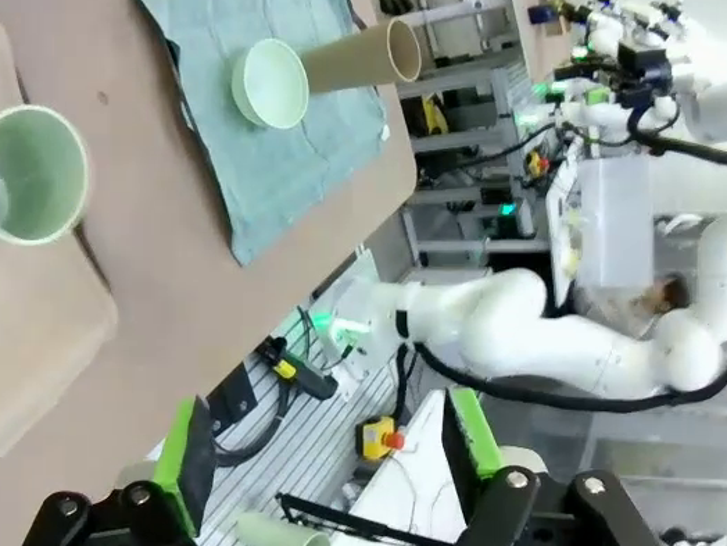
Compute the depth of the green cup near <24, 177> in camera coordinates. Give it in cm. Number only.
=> 34.6
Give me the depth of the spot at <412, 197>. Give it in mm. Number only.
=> 2545
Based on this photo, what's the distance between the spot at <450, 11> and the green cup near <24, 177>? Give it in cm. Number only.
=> 214.3
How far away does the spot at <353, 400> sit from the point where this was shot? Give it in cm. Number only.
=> 108.0
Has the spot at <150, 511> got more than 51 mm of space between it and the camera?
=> yes
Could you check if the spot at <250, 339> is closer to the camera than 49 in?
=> yes
